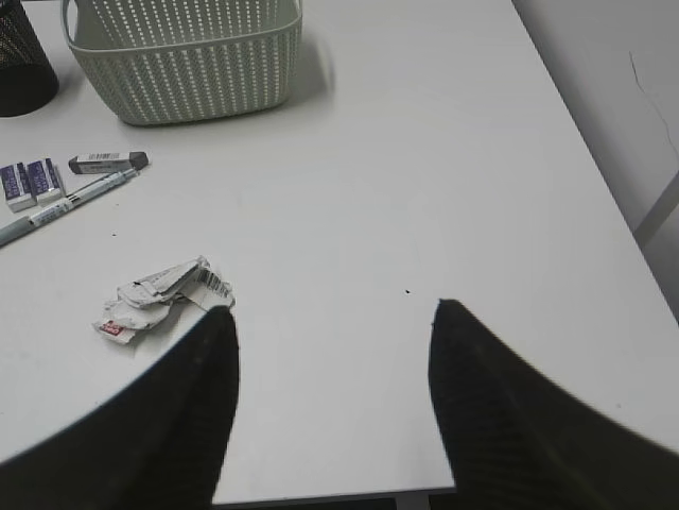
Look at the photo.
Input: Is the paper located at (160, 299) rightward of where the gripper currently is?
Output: No
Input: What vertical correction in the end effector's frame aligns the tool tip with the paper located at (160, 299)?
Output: Down by 0.115 meters
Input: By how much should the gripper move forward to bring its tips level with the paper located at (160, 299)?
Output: 0.212 meters
